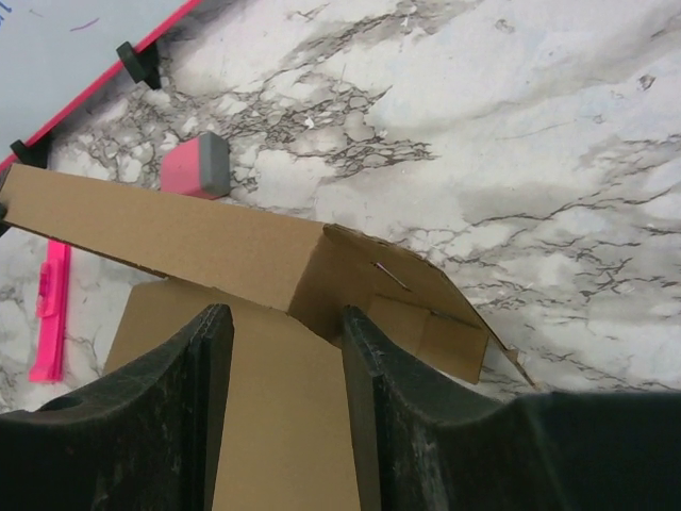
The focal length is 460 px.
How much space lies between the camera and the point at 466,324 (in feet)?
0.76

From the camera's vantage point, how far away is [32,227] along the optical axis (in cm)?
20.1

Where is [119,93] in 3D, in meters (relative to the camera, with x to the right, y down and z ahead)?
(-0.204, -0.150, 0.409)

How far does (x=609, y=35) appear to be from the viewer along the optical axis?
244mm

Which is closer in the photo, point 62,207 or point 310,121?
point 62,207

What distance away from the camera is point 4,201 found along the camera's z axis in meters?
0.22

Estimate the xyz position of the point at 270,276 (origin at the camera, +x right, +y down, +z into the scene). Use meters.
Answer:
(-0.021, 0.006, 0.139)

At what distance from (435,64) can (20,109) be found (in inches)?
14.47

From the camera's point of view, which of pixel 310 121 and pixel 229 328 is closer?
pixel 229 328

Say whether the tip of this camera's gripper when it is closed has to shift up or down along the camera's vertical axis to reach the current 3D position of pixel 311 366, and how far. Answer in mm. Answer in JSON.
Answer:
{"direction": "down", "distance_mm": 46}

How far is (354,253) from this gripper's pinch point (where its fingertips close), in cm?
3.1

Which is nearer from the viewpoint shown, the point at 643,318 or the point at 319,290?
the point at 319,290

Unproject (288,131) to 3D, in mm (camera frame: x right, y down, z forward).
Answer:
(-36, -85, 317)

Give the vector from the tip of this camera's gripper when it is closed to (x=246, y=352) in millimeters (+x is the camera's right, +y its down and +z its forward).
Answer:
(-43, 43, 146)

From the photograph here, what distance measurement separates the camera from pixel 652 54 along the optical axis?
0.23 m

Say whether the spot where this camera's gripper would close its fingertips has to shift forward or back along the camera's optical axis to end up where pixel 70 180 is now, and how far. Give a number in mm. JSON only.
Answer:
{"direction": "forward", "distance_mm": 52}

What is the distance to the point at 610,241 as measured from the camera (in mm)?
225

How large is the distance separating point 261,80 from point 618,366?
11.14 inches

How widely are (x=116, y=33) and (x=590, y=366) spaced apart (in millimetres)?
398

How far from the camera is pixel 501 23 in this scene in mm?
268

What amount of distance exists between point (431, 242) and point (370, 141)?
3.00 inches

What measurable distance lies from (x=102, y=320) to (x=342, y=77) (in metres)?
0.26

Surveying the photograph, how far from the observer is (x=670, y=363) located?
0.676 ft

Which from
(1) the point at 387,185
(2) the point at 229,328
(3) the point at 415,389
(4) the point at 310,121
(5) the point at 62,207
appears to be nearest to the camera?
(3) the point at 415,389

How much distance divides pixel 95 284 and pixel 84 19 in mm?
215

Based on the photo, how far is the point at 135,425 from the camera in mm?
63

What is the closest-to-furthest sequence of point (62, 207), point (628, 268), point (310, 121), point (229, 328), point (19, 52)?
point (229, 328) → point (62, 207) → point (628, 268) → point (310, 121) → point (19, 52)
